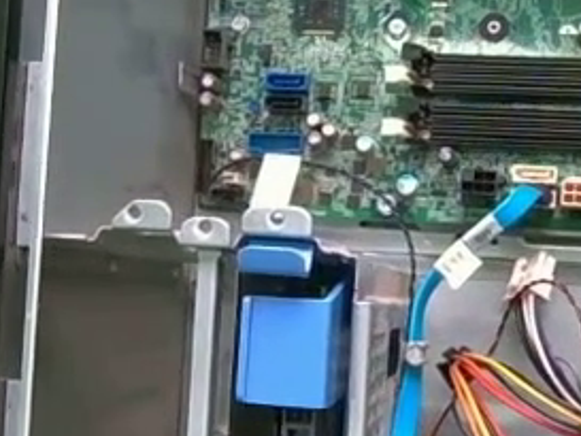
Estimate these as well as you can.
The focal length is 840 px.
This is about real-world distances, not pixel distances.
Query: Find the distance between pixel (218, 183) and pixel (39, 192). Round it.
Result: Roughly 0.15 m.
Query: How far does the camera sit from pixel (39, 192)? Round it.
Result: Roughly 0.21 m.
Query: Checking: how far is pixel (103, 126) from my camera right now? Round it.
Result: Roughly 0.29 m from the viewpoint.
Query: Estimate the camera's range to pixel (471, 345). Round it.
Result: About 0.34 m.
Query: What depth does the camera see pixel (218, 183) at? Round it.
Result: 0.36 m.
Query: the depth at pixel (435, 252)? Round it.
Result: Somewhere near 0.34 m.
